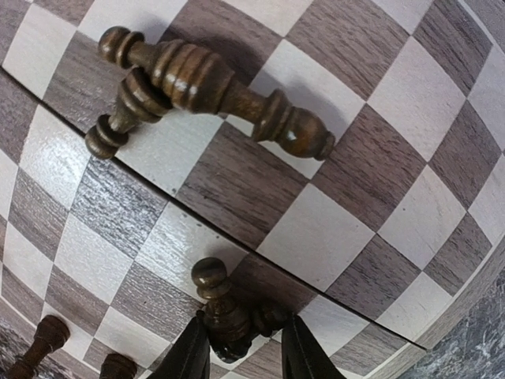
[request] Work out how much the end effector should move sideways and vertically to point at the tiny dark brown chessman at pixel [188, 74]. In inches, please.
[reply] 0.5 inches left, 3.4 inches up.
